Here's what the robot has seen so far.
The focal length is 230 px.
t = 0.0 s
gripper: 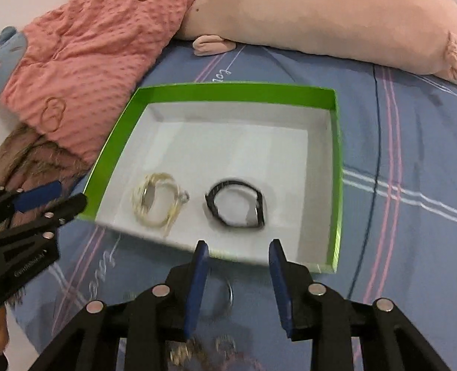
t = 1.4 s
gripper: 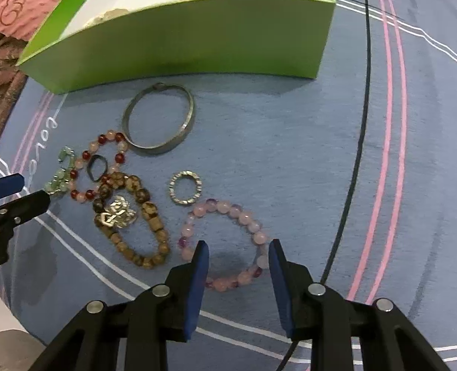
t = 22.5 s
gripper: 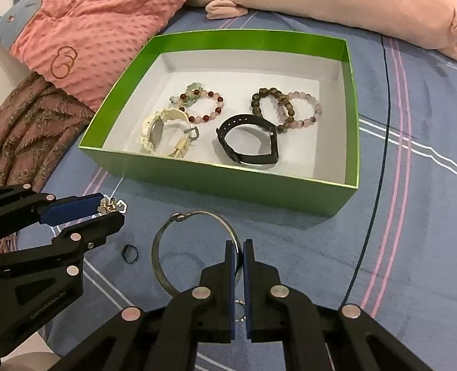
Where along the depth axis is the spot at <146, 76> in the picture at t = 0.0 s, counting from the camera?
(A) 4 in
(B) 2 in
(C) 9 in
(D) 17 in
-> (D) 17 in
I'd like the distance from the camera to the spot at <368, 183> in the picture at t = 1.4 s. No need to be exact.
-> 5 in.
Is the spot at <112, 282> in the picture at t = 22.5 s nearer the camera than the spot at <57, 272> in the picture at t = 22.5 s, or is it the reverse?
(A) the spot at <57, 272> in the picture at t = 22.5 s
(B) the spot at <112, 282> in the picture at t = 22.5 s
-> (A) the spot at <57, 272> in the picture at t = 22.5 s
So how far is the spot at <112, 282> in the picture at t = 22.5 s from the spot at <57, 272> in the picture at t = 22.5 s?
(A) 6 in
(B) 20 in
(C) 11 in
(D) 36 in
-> (A) 6 in
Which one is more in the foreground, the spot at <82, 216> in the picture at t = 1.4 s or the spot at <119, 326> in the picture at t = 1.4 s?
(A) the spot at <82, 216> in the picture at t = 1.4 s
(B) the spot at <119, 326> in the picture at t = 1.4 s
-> (B) the spot at <119, 326> in the picture at t = 1.4 s
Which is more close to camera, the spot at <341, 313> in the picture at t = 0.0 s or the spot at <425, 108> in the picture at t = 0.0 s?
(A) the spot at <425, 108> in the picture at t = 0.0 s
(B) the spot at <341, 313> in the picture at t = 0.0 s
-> (B) the spot at <341, 313> in the picture at t = 0.0 s
